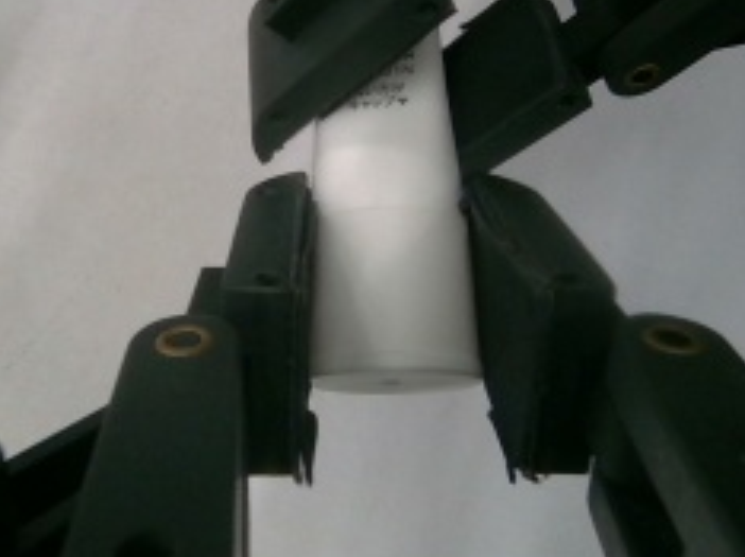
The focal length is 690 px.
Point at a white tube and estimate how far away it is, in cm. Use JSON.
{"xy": [393, 326], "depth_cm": 7.5}
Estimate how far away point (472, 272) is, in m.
0.08
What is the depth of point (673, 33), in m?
0.10
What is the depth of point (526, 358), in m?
0.07
